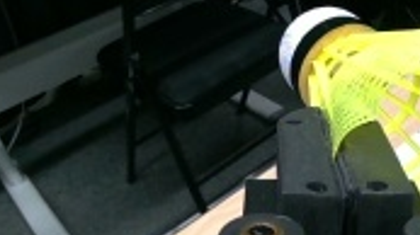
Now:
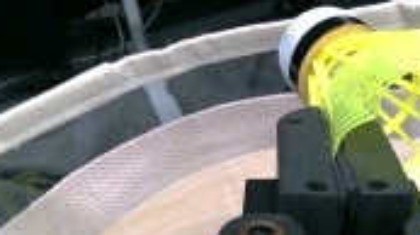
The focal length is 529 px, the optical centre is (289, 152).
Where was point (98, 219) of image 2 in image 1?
out of view
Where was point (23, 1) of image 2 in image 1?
out of view
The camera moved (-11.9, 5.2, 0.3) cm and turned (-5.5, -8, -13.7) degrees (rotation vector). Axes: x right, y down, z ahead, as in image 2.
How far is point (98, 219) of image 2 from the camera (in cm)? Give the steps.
Same point in image 1: out of view, so can't triangulate
Depth ~ 19.4 cm
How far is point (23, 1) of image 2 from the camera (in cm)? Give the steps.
Same point in image 1: out of view, so can't triangulate
Depth ~ 142.3 cm
